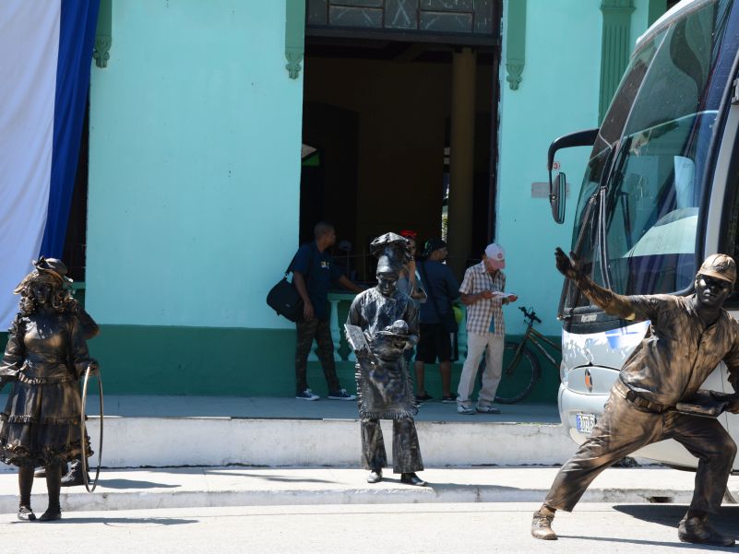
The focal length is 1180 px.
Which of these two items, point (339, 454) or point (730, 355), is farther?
point (339, 454)

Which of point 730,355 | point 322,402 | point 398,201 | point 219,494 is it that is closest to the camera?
point 730,355

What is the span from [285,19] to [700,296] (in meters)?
7.48

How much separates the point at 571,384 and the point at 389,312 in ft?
4.85

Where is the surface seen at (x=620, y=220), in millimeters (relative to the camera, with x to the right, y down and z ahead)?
(1703, -382, 8037)

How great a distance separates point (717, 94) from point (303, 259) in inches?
234

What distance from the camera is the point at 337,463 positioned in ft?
32.3

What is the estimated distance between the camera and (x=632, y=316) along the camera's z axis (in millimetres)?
6819

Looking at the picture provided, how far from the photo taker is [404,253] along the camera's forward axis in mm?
8961

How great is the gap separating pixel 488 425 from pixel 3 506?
4.03 metres

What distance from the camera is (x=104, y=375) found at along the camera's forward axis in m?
12.7

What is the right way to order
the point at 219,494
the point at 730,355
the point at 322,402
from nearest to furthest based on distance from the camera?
the point at 730,355
the point at 219,494
the point at 322,402

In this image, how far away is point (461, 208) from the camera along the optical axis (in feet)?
55.4

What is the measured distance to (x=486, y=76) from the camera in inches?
813

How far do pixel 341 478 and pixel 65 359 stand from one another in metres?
2.55

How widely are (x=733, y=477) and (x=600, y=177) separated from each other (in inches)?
115

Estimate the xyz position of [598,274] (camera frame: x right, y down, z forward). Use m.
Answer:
(1.56, -0.02, 8.07)

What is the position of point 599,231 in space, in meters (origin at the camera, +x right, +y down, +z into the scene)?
(1.59, -0.31, 8.20)

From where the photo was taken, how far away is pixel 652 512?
8.40 meters

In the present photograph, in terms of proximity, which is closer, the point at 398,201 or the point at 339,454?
the point at 339,454

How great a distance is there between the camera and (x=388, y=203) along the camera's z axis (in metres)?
22.2

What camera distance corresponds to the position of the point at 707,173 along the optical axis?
7.23 meters

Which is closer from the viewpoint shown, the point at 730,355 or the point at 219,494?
the point at 730,355
